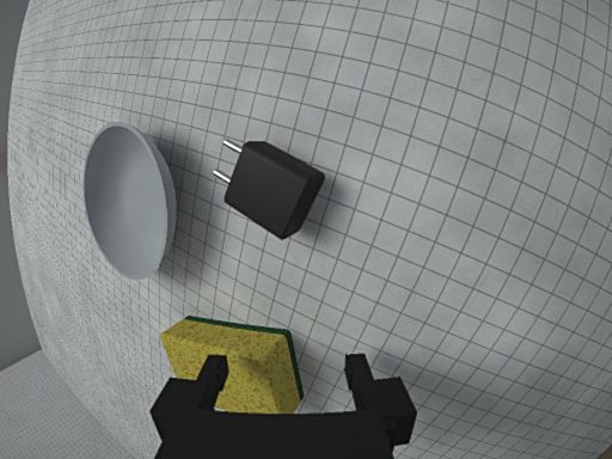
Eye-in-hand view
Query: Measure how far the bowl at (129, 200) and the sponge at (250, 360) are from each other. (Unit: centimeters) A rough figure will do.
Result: Around 16 cm.
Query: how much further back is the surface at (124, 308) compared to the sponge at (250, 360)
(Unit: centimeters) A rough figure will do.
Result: Looks like 11 cm.
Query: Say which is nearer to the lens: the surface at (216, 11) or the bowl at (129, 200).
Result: The closer one is the surface at (216, 11).
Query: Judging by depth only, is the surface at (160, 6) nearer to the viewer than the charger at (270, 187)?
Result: Nope.
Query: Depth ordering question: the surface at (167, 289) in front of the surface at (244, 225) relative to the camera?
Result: Nope.
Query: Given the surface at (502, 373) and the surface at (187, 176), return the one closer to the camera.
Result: Looks like the surface at (502, 373).
